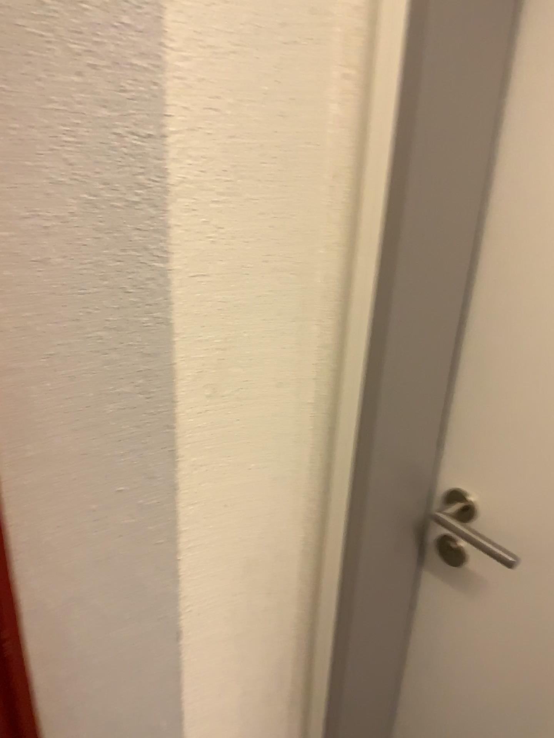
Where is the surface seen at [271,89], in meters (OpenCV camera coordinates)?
(0.00, -0.28, 0.64)

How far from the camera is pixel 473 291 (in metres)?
0.82

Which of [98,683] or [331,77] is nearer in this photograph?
[331,77]

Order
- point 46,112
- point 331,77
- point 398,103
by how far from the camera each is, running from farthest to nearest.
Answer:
point 331,77
point 398,103
point 46,112

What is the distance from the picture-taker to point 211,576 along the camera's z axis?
0.79 meters

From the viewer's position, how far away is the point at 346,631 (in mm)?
1000

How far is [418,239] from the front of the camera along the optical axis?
750mm

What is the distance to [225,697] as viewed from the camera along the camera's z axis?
3.05 ft

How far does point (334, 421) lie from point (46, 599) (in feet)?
1.59

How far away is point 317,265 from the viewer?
80 cm

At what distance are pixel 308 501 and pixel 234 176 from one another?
539 millimetres

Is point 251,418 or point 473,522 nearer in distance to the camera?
point 251,418

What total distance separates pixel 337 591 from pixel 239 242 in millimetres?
574

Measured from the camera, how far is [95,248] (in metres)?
0.59

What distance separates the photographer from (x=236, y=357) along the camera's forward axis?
708 millimetres

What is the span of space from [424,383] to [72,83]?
1.90 feet

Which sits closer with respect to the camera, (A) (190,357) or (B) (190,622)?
(A) (190,357)

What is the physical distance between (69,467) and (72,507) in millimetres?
64

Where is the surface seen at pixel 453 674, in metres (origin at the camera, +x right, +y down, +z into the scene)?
(0.30, 0.52, 1.02)

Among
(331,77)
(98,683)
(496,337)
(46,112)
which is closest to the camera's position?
(46,112)

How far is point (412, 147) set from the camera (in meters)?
0.69

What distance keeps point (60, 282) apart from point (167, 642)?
441mm

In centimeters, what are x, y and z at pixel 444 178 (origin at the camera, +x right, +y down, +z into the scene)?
(20, -22, 73)
